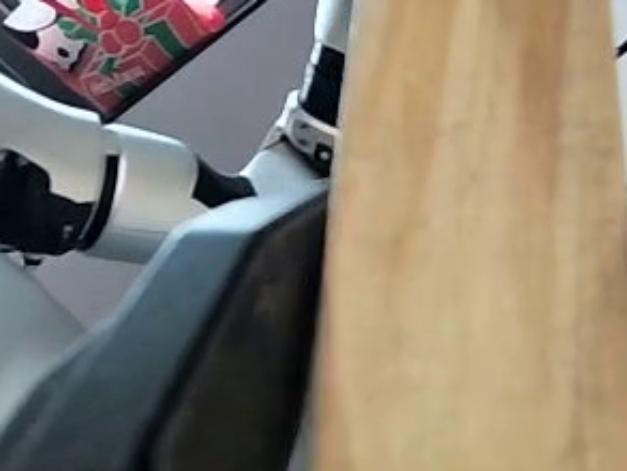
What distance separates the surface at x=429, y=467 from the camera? About 7.6 centimetres from the camera.
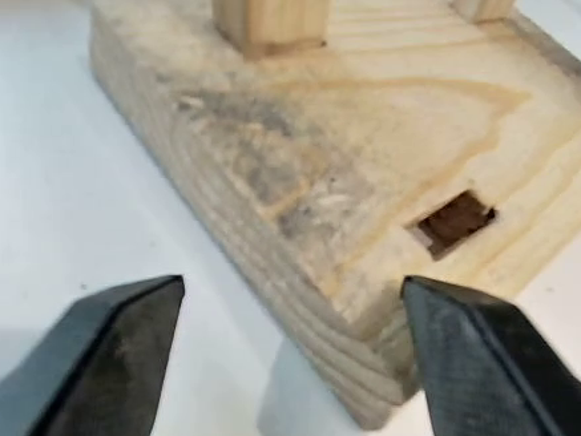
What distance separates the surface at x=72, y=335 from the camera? About 6.1 centimetres from the camera.
